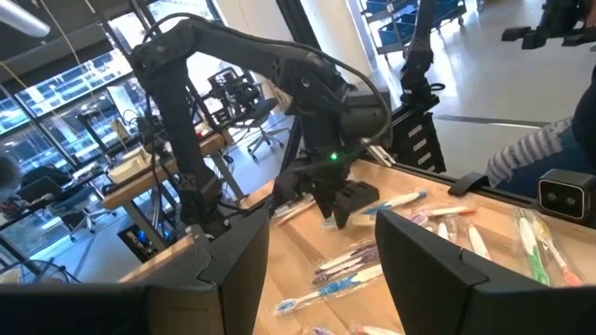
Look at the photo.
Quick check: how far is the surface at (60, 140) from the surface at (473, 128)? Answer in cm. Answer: 428.7
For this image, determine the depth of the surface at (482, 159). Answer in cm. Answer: 190.5
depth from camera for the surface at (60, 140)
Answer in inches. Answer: 137.4
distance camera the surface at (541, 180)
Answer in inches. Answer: 13.8
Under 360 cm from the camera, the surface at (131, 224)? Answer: yes
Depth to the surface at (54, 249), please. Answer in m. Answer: 3.528
